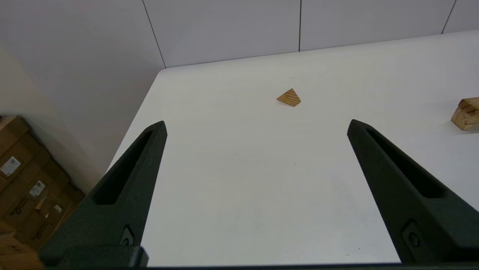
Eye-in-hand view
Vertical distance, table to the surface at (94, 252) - 231 mm.
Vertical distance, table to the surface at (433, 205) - 218 mm.
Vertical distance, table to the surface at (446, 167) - 0 mm.
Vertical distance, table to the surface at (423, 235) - 211 mm.
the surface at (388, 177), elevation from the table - 210 mm.
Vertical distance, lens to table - 285 mm.
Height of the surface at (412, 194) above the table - 216 mm.
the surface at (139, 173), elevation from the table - 225 mm.
